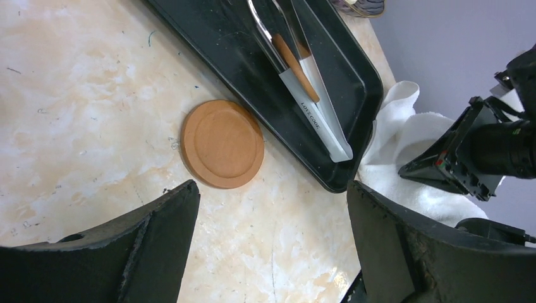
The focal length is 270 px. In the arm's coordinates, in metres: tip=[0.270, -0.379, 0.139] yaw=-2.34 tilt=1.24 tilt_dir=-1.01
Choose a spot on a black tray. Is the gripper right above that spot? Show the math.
Black tray: pixel (211, 22)
Where the gripper would land: (192, 205)
Error right in the image ≈ -0.002 m
Error up in the image ≈ 0.193 m
Image right, in the arm's axes = (cos(yaw), sin(yaw)) = (cos(-2.34), sin(-2.34)) = (-0.696, -0.718)
Image up, in the arm's axes = (-sin(yaw), cos(yaw)) = (0.718, -0.696)
Move = error right × image right + error up × image up = -0.002 × (-0.696, -0.718) + 0.193 × (0.718, -0.696) = (0.140, -0.133) m
New position = tip + move = (0.270, -0.379) + (0.140, -0.133) = (0.410, -0.512) m
Distance to move = √(0.140² + (-0.133)²) = 0.193 m
Lined up (within 0.02 m)? 0.193 ≥ 0.02, so no
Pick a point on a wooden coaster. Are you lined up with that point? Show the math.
Wooden coaster: pixel (222, 142)
Where the gripper would land: (192, 205)
Error right in the image ≈ 0.021 m
Error up in the image ≈ 0.062 m
Image right, in the arm's axes = (cos(yaw), sin(yaw)) = (cos(-2.34), sin(-2.34)) = (-0.696, -0.718)
Image up, in the arm's axes = (-sin(yaw), cos(yaw)) = (0.718, -0.696)
Move = error right × image right + error up × image up = 0.021 × (-0.696, -0.718) + 0.062 × (0.718, -0.696) = (0.030, -0.058) m
New position = tip + move = (0.270, -0.379) + (0.030, -0.058) = (0.300, -0.437) m
Distance to move = √(0.030² + (-0.058)²) = 0.065 m
Lined up (within 0.02 m)? 0.065 ≥ 0.02, so no
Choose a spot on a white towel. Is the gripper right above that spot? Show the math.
White towel: pixel (408, 130)
Where the gripper would land: (192, 205)
Error right in the image ≈ 0.310 m
Error up in the image ≈ 0.127 m
Image right, in the arm's axes = (cos(yaw), sin(yaw)) = (cos(-2.34), sin(-2.34)) = (-0.696, -0.718)
Image up, in the arm's axes = (-sin(yaw), cos(yaw)) = (0.718, -0.696)
Move = error right × image right + error up × image up = 0.310 × (-0.696, -0.718) + 0.127 × (0.718, -0.696) = (-0.125, -0.311) m
New position = tip + move = (0.270, -0.379) + (-0.125, -0.311) = (0.145, -0.690) m
Distance to move = √((-0.125)² + (-0.311)²) = 0.335 m
Lined up (within 0.02 m)? 0.335 ≥ 0.02, so no
